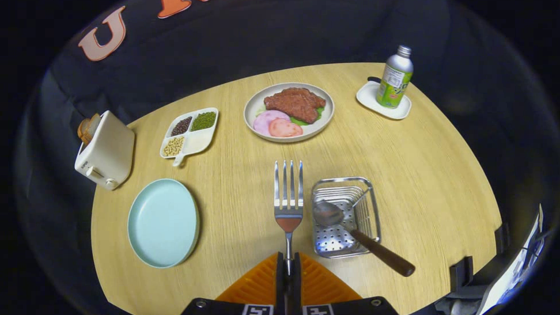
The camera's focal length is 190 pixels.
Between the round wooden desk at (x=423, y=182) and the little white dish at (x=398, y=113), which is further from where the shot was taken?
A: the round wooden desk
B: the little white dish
B
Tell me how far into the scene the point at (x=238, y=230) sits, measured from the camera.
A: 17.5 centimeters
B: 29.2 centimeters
B
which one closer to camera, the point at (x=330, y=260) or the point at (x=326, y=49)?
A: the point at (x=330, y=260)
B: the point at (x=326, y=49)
A
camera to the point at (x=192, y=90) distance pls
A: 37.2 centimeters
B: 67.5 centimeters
B
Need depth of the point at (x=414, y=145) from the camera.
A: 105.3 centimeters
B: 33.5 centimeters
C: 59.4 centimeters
B
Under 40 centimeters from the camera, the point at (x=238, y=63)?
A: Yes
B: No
B
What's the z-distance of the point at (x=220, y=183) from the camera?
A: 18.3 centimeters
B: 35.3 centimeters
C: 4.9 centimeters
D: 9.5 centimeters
B
